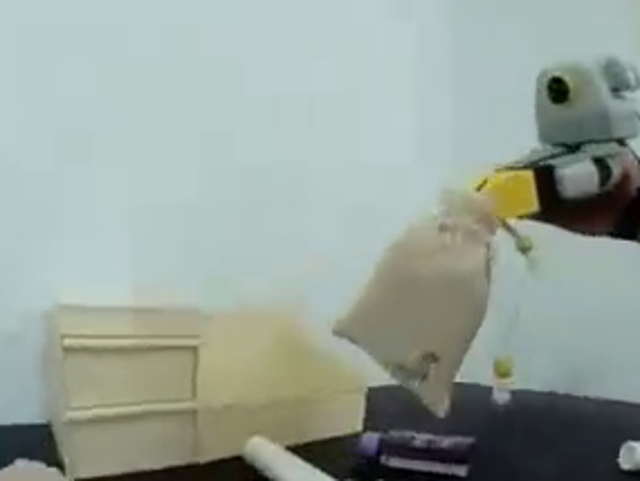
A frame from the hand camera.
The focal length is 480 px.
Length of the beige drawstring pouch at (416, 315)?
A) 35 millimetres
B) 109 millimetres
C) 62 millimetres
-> B)
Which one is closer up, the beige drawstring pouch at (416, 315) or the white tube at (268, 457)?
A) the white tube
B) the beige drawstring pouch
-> B)
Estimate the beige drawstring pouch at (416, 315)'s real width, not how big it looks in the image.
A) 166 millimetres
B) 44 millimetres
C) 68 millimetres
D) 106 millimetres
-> C)
